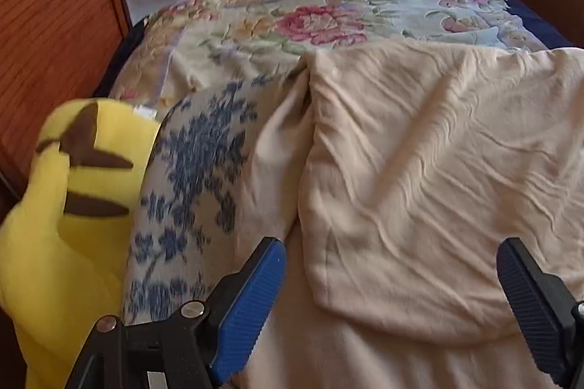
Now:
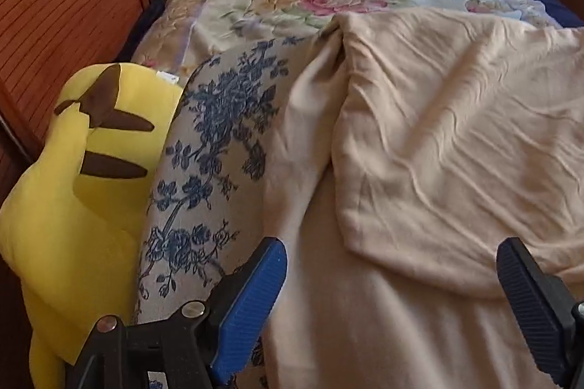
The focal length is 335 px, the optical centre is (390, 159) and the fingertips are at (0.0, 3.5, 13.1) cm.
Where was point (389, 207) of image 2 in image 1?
[357, 261]
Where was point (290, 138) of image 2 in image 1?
[257, 192]
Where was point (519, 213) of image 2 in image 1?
[490, 257]
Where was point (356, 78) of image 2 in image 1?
[321, 126]
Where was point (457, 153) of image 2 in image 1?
[426, 199]
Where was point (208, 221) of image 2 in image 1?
[184, 274]
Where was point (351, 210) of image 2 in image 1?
[319, 265]
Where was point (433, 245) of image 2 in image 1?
[401, 297]
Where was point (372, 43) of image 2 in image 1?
[338, 85]
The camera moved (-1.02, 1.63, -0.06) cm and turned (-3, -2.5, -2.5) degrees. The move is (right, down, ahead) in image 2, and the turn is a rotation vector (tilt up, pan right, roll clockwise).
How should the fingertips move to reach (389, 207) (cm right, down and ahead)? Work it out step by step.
Same point in image 1: (357, 261)
Lens distortion: too large to triangulate
Estimated depth ~ 15.3 cm
Right of the camera = (x - centre x) * depth / focal length = (389 - 390) * 15.3 / 335 = 0.0 cm
Down from the camera = (y - centre y) * depth / focal length = (207 - 159) * 15.3 / 335 = 2.2 cm
From the fingertips = (right, down, depth) - fingertips = (0.0, 2.2, 15.3) - (0.0, 3.5, 13.1) = (0.0, -1.3, 2.2) cm
Between the fingers? no
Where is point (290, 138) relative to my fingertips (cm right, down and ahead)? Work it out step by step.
Same point in image 1: (257, 192)
Lens distortion: small
Without the rotation = (257, 192) rotated by (3, 2.5, 2.5) degrees = (273, 169)
Disparity in y = 169 - 138 = 31 px
Pixels from centre = 169 - 159 = 10 px
Depth = (focal length * move down - pixels from centre * move ahead) / disparity = (335 * 1.63 - 10 * (-0.06)) / 31 = (546.05 - (-0.6)) / 31 = 546.65 / 31 = 17.6 cm
Right of the camera = (x - centre x) * depth / focal length = (290 - 390) * 17.6 / 335 = -5.3 cm
Down from the camera = (y - centre y) * depth / focal length = (138 - 159) * 17.6 / 335 = -1.1 cm
From the fingertips = (right, down, depth) - fingertips = (-5.3, -1.1, 17.6) - (0.0, 3.5, 13.1) = (-5.3, -4.6, 4.5) cm
Between the fingers? no
